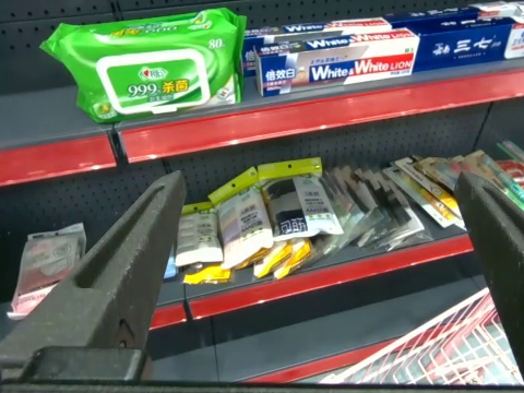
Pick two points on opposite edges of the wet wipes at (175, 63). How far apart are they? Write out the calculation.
Physical span ≈ 18.6 cm
Edge pixels: (71, 75), (240, 57)
Span in the image = √((240 - 71)² + (75 - 57)²) = 170 px
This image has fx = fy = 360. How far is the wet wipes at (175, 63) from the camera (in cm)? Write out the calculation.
Distance from the camera = focal length · physical span / span in the image = 360 · 18.6 / 170 = 39.4 cm
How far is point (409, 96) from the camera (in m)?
0.499
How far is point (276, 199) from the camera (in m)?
0.774
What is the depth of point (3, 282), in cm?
77.5
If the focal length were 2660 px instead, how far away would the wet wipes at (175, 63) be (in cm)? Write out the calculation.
Distance from the camera = focal length · physical span / span in the image = 2660 · 18.6 / 170 = 291.0 cm
